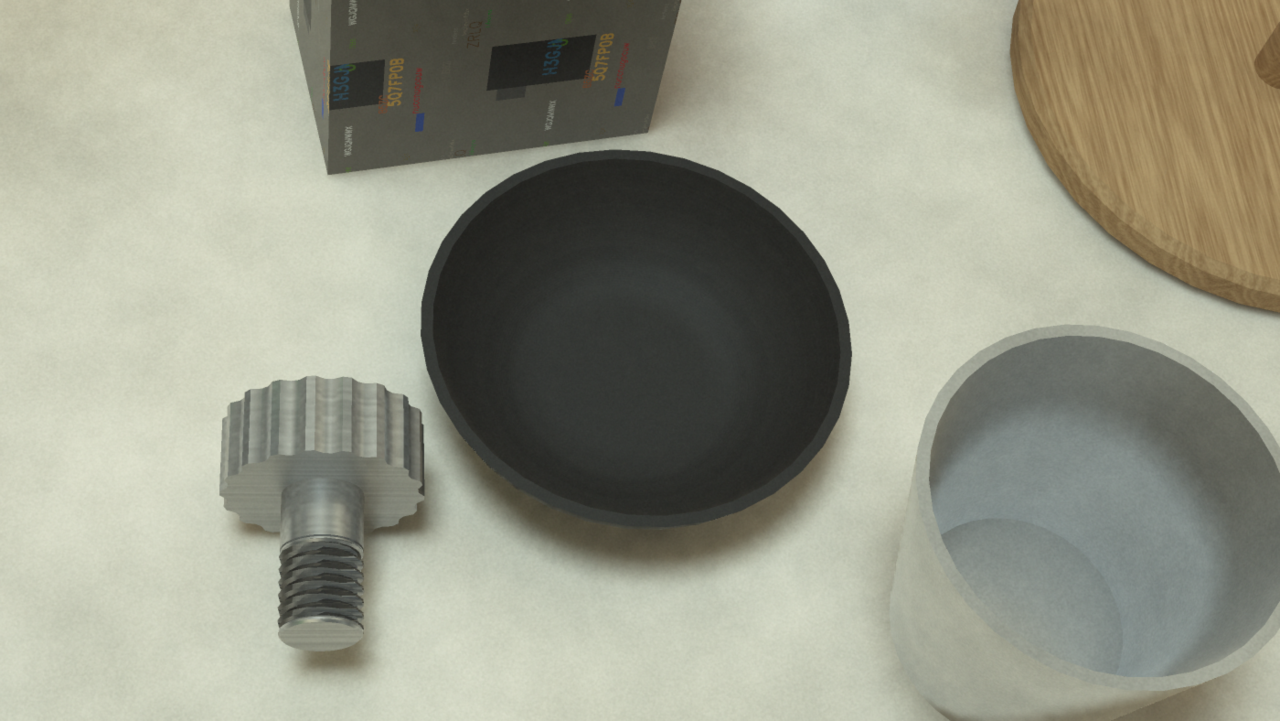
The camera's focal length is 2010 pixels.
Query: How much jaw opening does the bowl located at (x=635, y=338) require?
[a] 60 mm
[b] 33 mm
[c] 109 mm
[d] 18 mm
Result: c
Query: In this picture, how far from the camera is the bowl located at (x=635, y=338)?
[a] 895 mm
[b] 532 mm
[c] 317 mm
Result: b
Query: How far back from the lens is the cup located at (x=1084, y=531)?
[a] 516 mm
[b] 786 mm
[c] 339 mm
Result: a
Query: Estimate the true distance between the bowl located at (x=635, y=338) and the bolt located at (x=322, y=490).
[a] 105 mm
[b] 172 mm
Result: a
